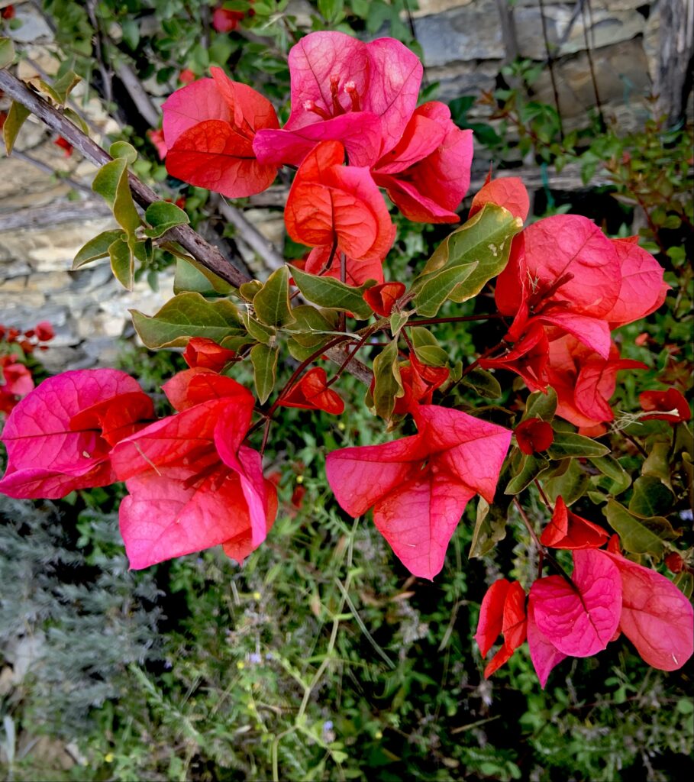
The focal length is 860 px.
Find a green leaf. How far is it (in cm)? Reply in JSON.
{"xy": [188, 321], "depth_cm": 35.3}
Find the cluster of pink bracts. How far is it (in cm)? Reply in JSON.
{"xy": [323, 142], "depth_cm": 31.6}
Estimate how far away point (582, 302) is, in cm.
34.6
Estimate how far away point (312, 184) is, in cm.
32.0
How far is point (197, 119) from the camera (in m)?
0.35
